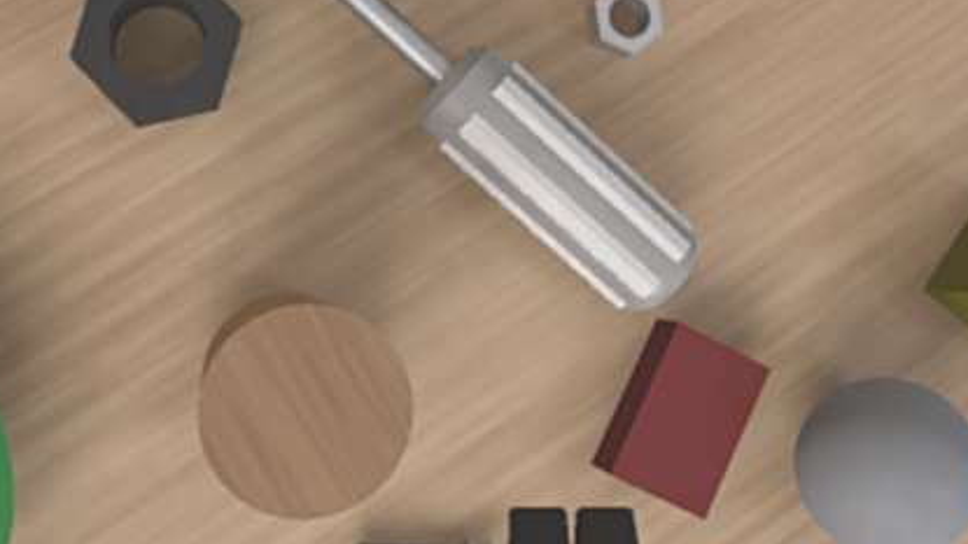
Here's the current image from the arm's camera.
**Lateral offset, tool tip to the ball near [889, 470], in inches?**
3.2 in right.

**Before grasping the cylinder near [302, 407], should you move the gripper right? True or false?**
False.

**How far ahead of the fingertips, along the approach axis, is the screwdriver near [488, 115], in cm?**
14.4 cm.

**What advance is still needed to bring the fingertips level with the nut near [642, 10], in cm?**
18.4 cm.

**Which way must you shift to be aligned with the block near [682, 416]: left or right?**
Right.

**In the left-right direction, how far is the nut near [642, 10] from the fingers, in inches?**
1.2 in right.

